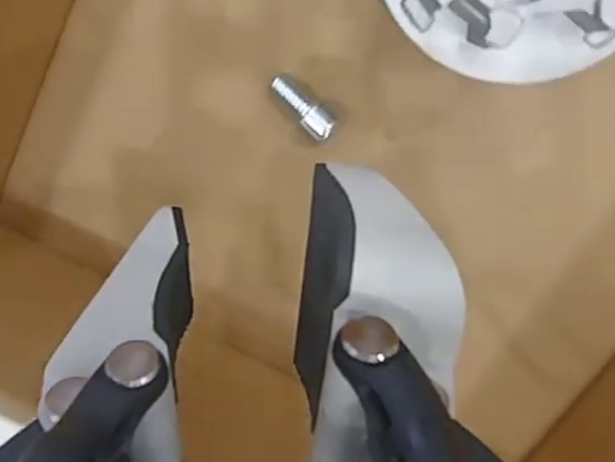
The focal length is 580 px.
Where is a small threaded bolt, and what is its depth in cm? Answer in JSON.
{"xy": [317, 121], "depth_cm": 16.7}
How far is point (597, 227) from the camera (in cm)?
17.5
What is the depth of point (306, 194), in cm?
18.0
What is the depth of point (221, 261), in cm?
18.8
